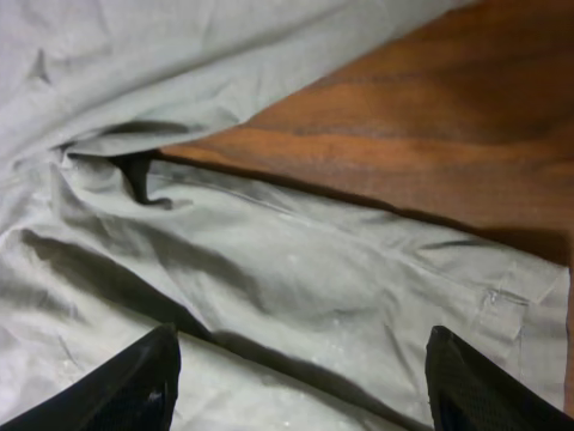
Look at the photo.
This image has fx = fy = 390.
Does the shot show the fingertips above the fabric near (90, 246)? no
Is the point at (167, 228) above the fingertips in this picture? yes
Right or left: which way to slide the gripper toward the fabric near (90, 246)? left
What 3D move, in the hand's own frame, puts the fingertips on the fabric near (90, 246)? left by 0.150m; down by 0.061m; forward by 0.162m
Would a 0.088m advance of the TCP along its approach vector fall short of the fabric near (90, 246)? yes
